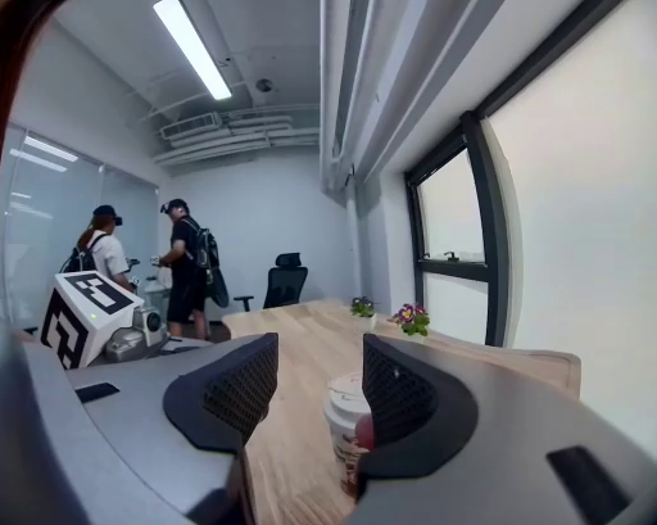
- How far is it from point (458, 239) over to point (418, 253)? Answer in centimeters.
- 49.4 centimeters
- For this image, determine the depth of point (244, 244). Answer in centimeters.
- 274.2 centimeters
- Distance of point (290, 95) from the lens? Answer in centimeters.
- 208.3 centimeters
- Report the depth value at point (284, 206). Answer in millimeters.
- 2758 millimeters
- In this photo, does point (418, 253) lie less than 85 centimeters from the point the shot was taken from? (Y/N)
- N
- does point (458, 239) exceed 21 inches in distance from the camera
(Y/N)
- Y
